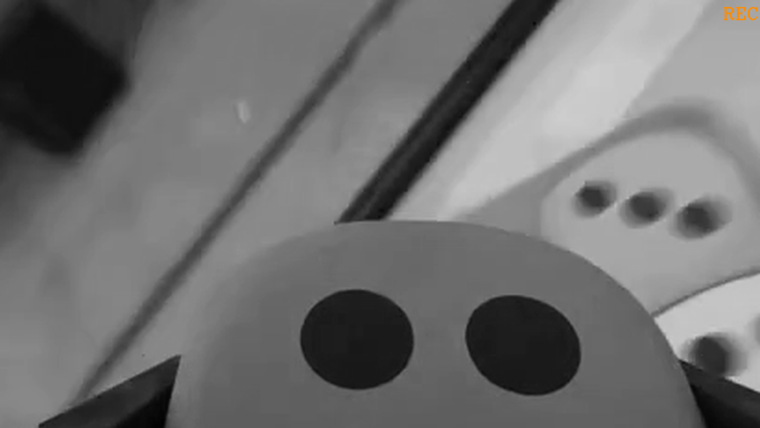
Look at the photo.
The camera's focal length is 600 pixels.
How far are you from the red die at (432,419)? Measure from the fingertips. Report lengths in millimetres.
26 mm
